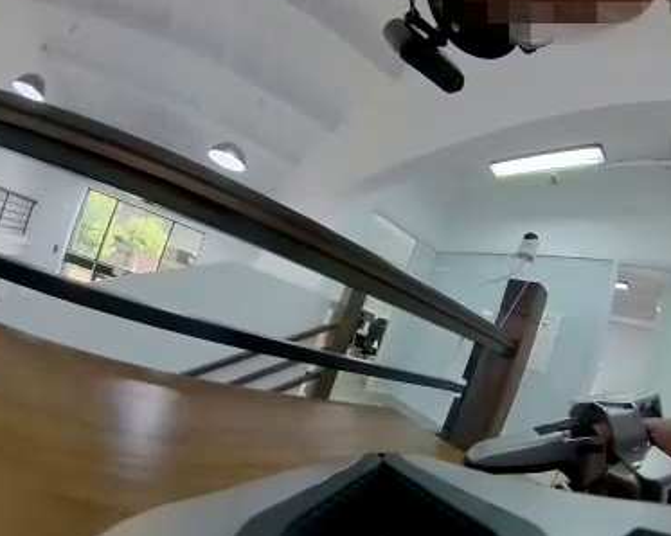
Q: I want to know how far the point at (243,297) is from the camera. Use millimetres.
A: 1860mm.
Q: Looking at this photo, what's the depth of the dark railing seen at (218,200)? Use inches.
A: 17in.
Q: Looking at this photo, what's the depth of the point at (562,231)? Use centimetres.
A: 240cm.
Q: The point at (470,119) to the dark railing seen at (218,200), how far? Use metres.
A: 1.67m.
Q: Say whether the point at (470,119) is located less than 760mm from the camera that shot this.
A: No.
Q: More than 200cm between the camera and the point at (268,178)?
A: Yes.
